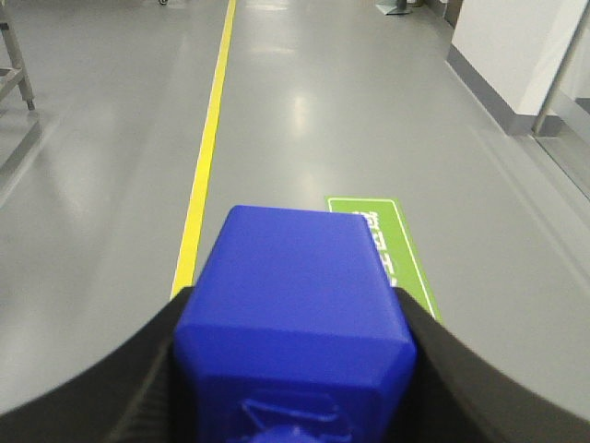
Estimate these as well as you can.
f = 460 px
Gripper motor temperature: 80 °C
Q1. Give me the range from the camera to the blue block seen at (300, 287). A rough figure will do. Say it as you would aloud.
A1. One hundred four millimetres.

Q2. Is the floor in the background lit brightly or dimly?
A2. Brightly lit

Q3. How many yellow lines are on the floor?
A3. One

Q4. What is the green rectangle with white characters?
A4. A floor marking

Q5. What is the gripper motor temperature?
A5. 80 °C

